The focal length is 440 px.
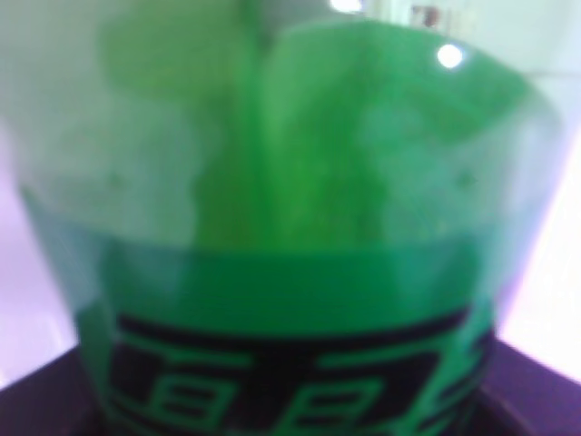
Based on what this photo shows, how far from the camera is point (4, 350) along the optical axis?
6.98 inches
